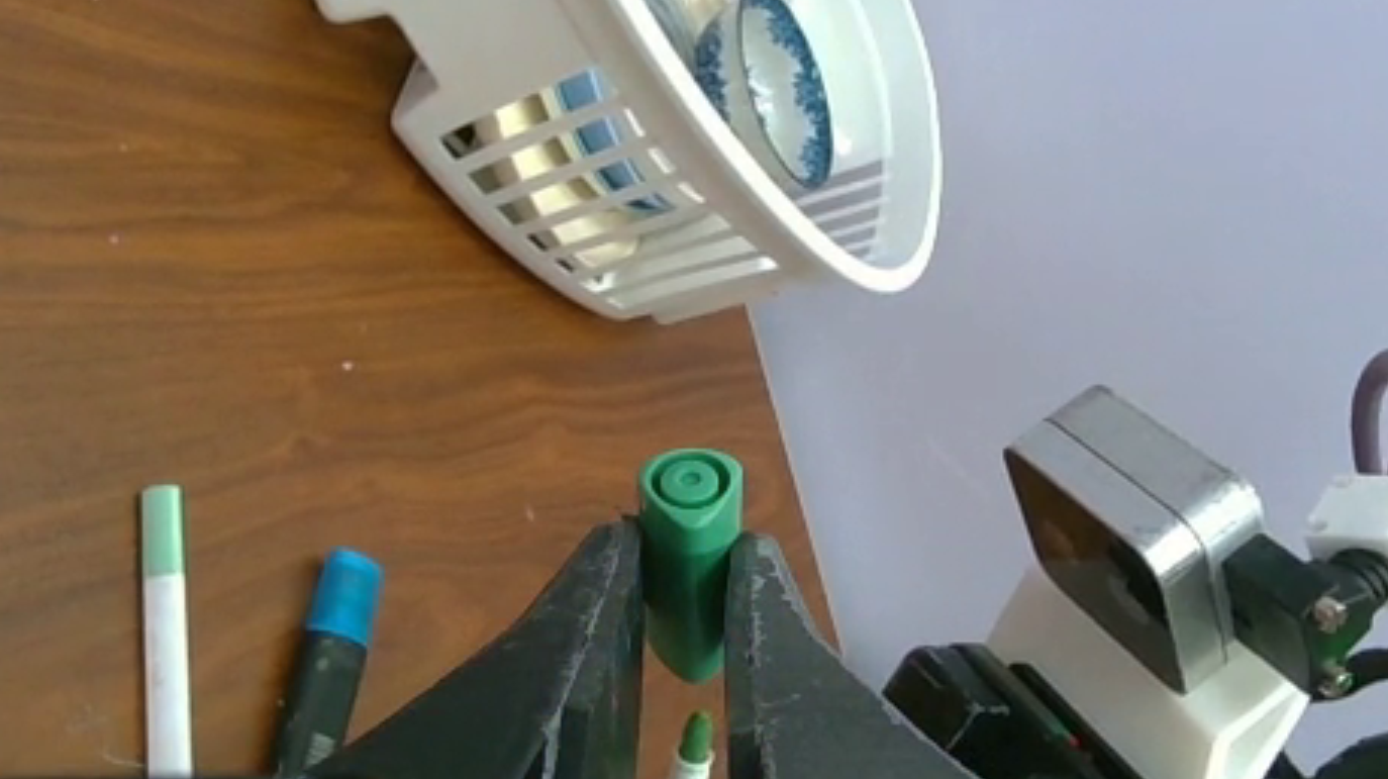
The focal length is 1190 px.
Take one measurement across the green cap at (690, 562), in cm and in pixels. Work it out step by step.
True size ≈ 2.9 cm
Edge pixels: (690, 450), (690, 680)
Size in pixels = 680 − 450 = 230 px
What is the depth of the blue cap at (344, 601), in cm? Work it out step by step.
True size ≈ 3.0 cm
Edge pixels: (336, 635), (357, 555)
Size in pixels = √((357 − 336)² + (635 − 555)²) = 83 px
Distance from the camera = focal length × true size ÷ size in pixels = 1190 × 3.0 ÷ 83 = 43.0 cm
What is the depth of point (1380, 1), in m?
0.687
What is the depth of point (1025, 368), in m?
0.799
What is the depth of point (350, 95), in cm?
53.4
